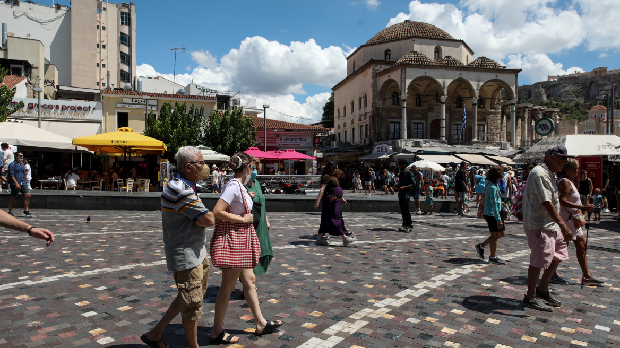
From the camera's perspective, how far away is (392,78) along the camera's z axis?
36.8 meters

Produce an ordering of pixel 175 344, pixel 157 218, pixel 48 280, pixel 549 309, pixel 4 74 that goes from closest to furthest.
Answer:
pixel 175 344 < pixel 549 309 < pixel 48 280 < pixel 157 218 < pixel 4 74

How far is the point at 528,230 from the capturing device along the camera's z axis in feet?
14.1

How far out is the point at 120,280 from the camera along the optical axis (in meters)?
4.99

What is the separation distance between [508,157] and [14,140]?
110 feet

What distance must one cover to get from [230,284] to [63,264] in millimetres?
3793

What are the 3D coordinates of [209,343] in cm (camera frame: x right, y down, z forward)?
(-83, 141, 334)

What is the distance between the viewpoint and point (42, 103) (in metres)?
25.6

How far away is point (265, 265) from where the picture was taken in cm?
410

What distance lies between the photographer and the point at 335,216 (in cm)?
759

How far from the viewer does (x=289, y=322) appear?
384 cm

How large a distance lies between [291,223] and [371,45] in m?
35.8

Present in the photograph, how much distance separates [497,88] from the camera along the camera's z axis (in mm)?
40156

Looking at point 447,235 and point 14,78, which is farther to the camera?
point 14,78

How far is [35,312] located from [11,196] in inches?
314

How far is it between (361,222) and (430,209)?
4.05 metres

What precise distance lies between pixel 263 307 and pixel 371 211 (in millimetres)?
10398

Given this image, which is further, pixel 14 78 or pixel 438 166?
pixel 14 78

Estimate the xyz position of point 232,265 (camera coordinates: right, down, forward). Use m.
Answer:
(-0.63, 0.74, 3.26)

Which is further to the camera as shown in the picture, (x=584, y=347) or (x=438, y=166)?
(x=438, y=166)

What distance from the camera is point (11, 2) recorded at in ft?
140

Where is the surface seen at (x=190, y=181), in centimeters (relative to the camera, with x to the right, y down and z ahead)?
(-86, 6, 289)

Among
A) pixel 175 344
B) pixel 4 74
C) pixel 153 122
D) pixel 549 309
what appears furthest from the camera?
pixel 153 122
